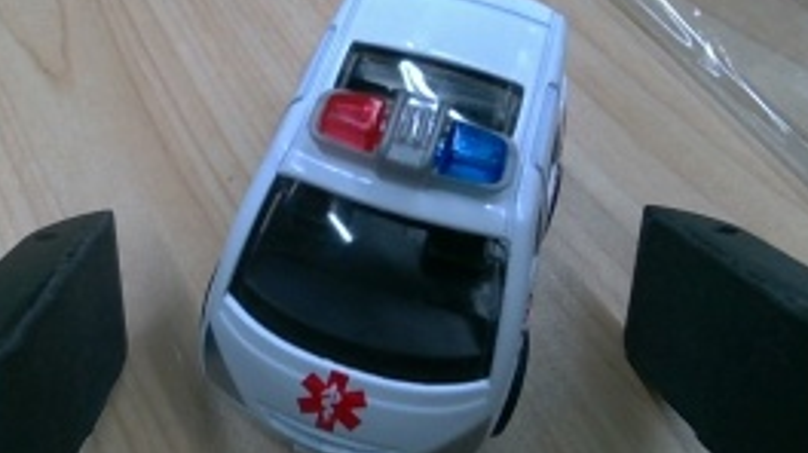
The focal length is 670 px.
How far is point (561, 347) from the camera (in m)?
0.101
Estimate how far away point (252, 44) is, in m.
0.130
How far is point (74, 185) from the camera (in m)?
0.115
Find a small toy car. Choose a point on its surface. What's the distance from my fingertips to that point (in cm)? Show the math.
Where the fingertips would meet: at (373, 237), depth ≈ 11.2 cm
Small toy car: at (362, 329), depth ≈ 8.1 cm
Forward = object depth - fingertip depth = 8.1 - 11.2 = -3.1 cm
Right of the fingertips ≈ -0.4 cm
Down from the fingertips ≈ 0.9 cm
Distance = √(forward² + right² + down²) = √((-3.1)² + (-0.4)² + 0.9²) = 3.3 cm
